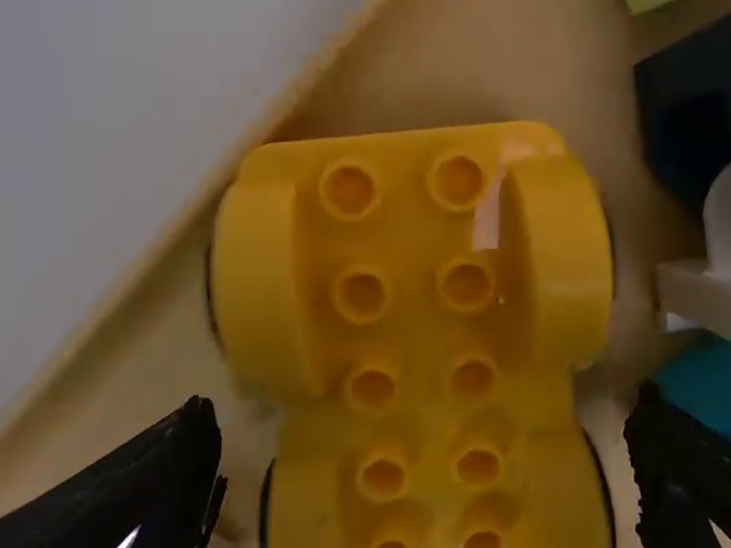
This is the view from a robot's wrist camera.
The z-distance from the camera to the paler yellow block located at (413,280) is 3.0 inches.
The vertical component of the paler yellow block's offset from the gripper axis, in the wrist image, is 1.4 inches up.
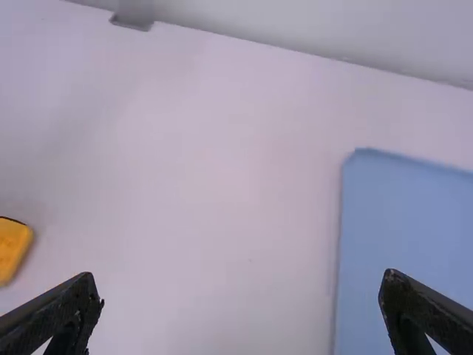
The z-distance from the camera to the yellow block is 10.3 inches.
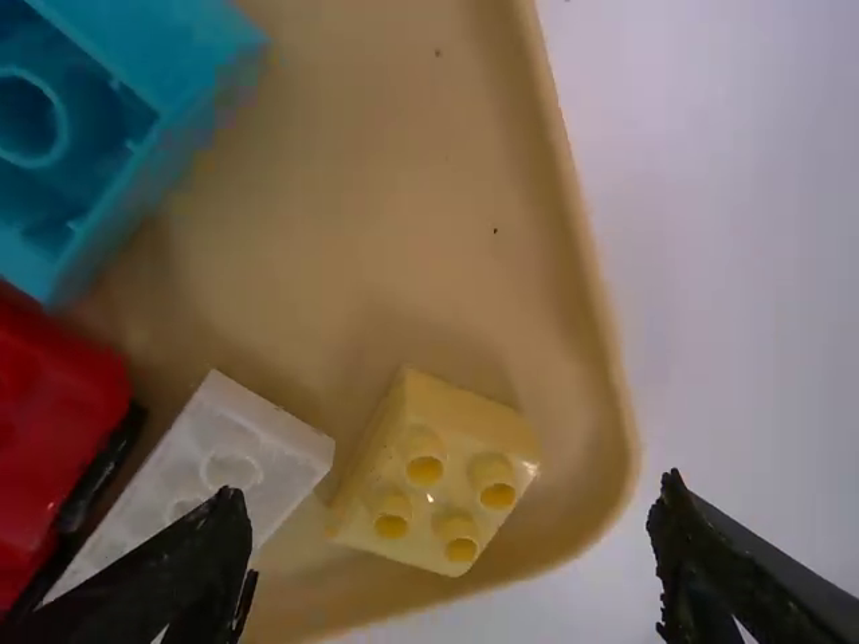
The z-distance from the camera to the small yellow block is 4.3 inches.
